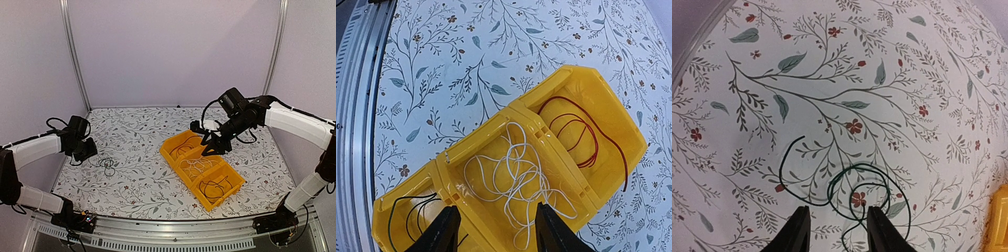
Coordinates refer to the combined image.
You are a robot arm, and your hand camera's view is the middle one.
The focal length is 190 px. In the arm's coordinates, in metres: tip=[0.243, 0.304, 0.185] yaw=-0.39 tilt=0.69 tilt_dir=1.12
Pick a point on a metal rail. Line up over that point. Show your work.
Metal rail: pixel (353, 95)
Where the gripper would land: (490, 183)
Offset right in the picture ≈ -0.252 m
Offset up in the picture ≈ 0.142 m
Picture right, in the arm's axes = (cos(yaw), sin(yaw)) = (cos(-0.39), sin(-0.39)) = (0.925, -0.380)
Picture up, in the arm's axes = (-sin(yaw), cos(yaw)) = (0.380, 0.925)
Move = offset right × picture right + offset up × picture up = -0.252 × (0.925, -0.380) + 0.142 × (0.380, 0.925) = (-0.179, 0.227) m
Target = tip + move = (0.243, 0.304) + (-0.179, 0.227) = (0.064, 0.531) m
Length of the move = √((-0.179)² + 0.227²) = 0.289 m
Lined up before the move (within 0.02 m)? 0.289 ≥ 0.02, so no
